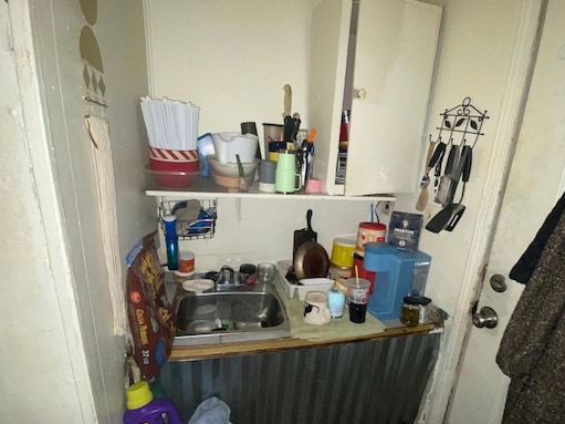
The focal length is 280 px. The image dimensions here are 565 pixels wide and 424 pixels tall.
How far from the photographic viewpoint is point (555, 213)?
0.70 m

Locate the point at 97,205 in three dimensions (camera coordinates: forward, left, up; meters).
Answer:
(0.72, 0.44, 0.01)

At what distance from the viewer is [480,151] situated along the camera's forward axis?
39.7 inches

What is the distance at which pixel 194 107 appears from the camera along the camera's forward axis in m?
1.11

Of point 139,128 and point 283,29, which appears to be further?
point 283,29

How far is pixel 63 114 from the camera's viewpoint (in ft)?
1.89

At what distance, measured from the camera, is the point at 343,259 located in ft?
4.99

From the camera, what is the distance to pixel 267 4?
1352 mm

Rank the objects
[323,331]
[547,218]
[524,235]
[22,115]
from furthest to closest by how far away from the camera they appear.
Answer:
[323,331]
[524,235]
[547,218]
[22,115]

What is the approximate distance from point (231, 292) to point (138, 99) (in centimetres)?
92

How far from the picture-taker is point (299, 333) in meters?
1.11

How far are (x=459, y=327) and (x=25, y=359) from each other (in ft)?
4.42

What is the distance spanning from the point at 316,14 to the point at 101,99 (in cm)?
98

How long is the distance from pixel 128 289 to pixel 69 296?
305 millimetres

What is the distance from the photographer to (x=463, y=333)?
106cm

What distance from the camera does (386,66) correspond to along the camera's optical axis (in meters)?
1.11

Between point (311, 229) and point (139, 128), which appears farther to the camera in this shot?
point (311, 229)

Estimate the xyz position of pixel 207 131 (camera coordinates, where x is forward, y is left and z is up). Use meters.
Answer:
(1.41, 0.35, 0.38)

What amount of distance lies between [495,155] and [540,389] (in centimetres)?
72

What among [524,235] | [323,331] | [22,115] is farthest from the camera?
[323,331]

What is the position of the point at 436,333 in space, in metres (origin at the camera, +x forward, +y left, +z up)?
(1.16, -0.69, -0.54)

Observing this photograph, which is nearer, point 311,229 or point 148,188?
point 148,188

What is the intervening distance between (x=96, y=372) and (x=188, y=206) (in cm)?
83
